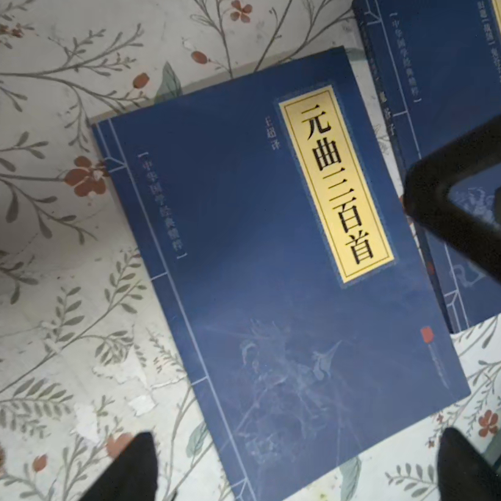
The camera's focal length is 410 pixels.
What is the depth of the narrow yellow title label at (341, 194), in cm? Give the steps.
True size ≈ 9.2 cm
Edges: (304, 94), (369, 271)
Size in the image = √((369 − 304)² + (271 − 94)²) = 189 px
Distance = focal length × true size / size in the image = 410 × 9.2 / 189 = 20.0 cm
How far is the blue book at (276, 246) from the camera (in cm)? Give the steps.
True size ≈ 18.4 cm
Edges: (216, 84), (354, 456)
Size in the image = √((354 − 216)² + (456 − 84)²) = 397 px
Distance = focal length × true size / size in the image = 410 × 18.4 / 397 = 19.0 cm
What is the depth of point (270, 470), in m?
0.195
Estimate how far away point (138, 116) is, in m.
0.188
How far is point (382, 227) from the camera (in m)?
0.218
